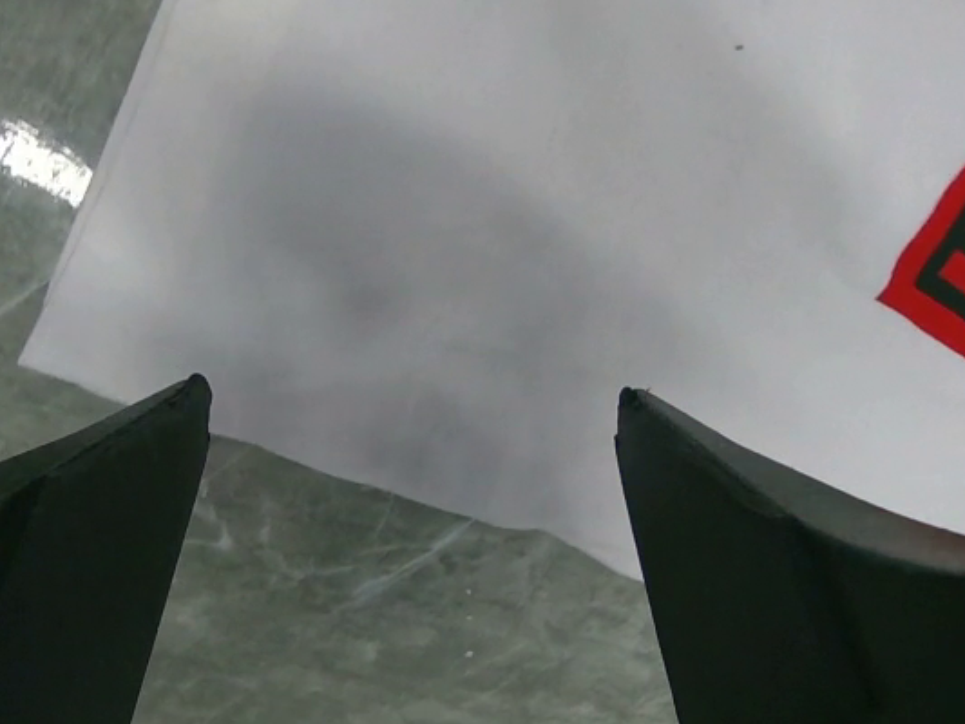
Prompt: Is the strip of image to the left of the logo wider than the strip to its right?
Response: Yes

Prompt: If a spotlight crossed the photo starting at the right edge, would it light the logo after or before lighting the centre?
Response: Before

